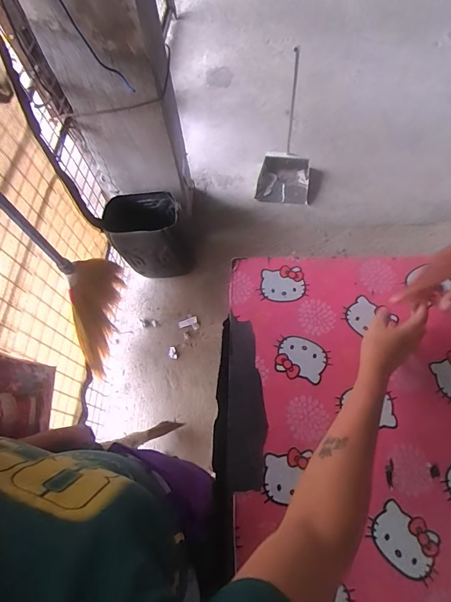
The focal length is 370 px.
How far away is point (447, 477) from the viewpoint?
52.7 centimetres

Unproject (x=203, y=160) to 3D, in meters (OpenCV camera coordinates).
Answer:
(-0.126, -0.802, 2.107)

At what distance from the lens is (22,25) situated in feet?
3.352

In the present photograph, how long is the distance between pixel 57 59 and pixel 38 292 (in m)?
0.696

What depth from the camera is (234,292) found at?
68.0 centimetres

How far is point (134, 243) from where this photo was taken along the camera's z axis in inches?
57.60

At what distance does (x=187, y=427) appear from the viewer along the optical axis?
147.3 centimetres

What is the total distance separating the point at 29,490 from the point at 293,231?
1702mm

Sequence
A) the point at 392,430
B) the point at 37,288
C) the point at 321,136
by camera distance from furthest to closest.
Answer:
the point at 321,136
the point at 37,288
the point at 392,430

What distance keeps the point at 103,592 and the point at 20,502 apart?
0.303 ft

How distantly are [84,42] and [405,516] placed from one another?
1334 mm

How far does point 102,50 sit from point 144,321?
103.4 centimetres

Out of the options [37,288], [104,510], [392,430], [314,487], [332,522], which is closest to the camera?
[104,510]

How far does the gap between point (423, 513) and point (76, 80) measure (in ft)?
4.555

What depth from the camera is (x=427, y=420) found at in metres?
0.566

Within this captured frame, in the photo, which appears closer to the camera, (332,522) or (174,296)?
(332,522)

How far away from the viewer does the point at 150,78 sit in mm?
1123

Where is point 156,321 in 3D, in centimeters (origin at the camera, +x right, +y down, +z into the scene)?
(-31.5, 9.3, 168.8)

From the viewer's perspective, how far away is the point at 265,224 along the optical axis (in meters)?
1.865

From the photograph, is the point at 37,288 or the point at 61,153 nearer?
the point at 37,288

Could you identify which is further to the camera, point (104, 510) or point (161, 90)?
point (161, 90)

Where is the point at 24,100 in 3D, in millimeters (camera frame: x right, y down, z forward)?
(-559, -557, 1027)

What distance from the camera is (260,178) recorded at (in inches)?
78.23
